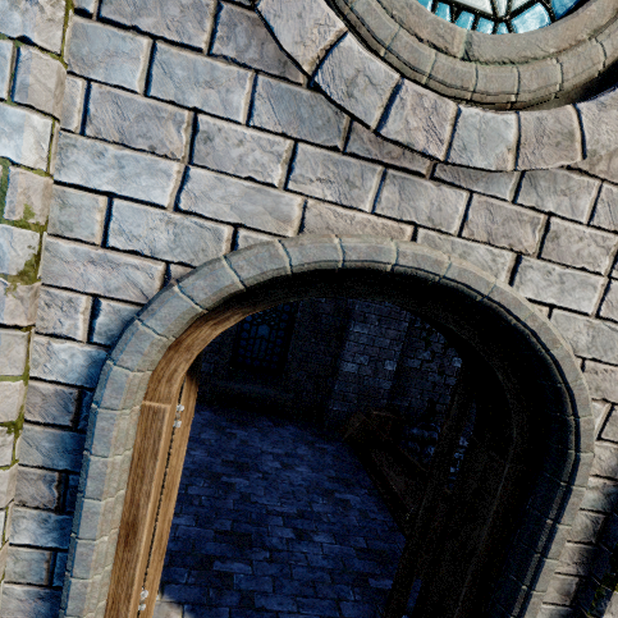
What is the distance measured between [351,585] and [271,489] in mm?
1613

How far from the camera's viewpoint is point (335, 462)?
6195 mm

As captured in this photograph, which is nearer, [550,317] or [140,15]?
[140,15]

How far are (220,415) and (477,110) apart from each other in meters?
6.28

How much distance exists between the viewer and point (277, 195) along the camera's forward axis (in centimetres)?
163

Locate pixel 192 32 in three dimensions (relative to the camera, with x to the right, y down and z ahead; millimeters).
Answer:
(-415, -965, 1524)

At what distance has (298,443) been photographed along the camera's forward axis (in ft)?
21.6

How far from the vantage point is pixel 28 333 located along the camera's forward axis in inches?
58.9

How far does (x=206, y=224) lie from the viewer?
1.60 metres

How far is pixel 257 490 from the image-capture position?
4.87 metres

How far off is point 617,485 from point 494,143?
1799mm

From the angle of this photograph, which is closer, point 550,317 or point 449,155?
point 449,155

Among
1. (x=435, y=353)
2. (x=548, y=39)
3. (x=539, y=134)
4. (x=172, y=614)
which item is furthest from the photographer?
(x=435, y=353)

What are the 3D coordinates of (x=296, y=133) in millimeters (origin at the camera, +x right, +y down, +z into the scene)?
(-53, -656, 1621)

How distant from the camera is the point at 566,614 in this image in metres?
2.13

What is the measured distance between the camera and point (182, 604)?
9.79 ft

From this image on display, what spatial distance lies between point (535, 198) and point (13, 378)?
2202 millimetres

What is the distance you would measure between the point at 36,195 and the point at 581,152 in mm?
2092

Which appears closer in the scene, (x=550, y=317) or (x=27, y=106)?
(x=27, y=106)

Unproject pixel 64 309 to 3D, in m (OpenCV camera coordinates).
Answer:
(-0.95, 0.01, 1.55)

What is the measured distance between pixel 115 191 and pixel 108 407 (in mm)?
808

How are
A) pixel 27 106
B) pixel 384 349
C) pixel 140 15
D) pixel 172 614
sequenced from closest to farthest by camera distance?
pixel 27 106 < pixel 140 15 < pixel 172 614 < pixel 384 349

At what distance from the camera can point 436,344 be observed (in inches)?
311
